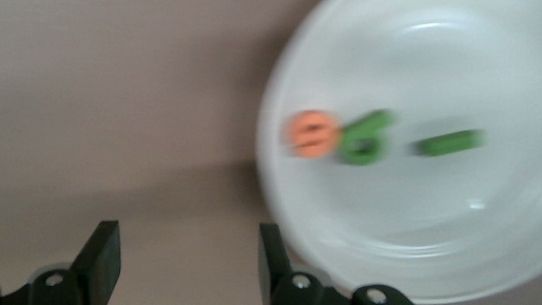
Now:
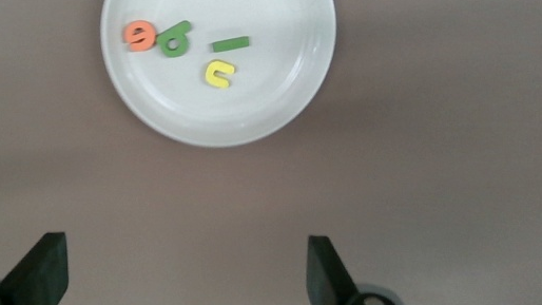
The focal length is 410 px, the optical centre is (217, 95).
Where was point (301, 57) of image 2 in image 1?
out of view
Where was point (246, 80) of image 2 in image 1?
[469, 199]
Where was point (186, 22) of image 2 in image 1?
[383, 112]
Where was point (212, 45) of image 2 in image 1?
[421, 146]
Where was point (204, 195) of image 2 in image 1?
out of view
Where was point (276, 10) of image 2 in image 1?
[533, 92]
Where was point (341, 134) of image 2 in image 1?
out of view
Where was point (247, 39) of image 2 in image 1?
[478, 137]
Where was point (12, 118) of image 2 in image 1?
hidden
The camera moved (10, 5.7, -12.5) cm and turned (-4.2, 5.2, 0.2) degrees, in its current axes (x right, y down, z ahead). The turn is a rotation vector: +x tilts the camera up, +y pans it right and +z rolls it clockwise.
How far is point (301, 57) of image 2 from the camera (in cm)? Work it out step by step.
Match in image 1: out of view, so can't triangulate
Depth ≈ 37.2 cm
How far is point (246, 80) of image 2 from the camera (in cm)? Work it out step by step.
Match in image 1: (469, 199)
Lens distortion: small
With the camera's turn undone = (469, 199) rotated by (4.2, -5.2, -0.2) degrees = (417, 163)
Disparity in x = 417 - 246 = 171 px
Pixels from centre = 417 - 217 = 200 px
Depth = (focal length × move right - pixels from centre × move ahead) / disparity = (410 × 10 - 200 × (-12.5)) / 171 = (4100 - (-2500)) / 171 = 6600 / 171 = 38.6 cm
